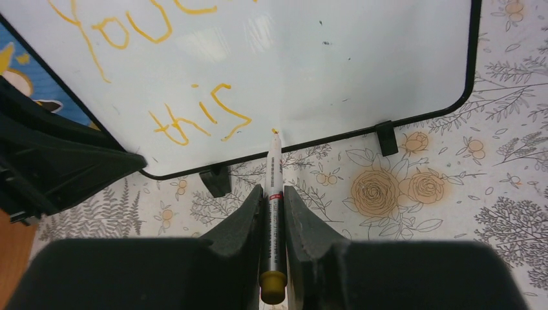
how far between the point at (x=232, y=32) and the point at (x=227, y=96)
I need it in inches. It comes to 1.9 inches.
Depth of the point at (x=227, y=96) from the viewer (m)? About 0.217 meters from the camera.
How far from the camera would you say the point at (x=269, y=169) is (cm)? It's about 16.5 centimeters away.
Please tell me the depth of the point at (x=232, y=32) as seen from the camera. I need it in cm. Roughly 18.4 centimeters from the viewpoint.
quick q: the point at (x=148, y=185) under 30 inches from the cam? Yes
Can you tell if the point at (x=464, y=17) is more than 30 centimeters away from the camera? No
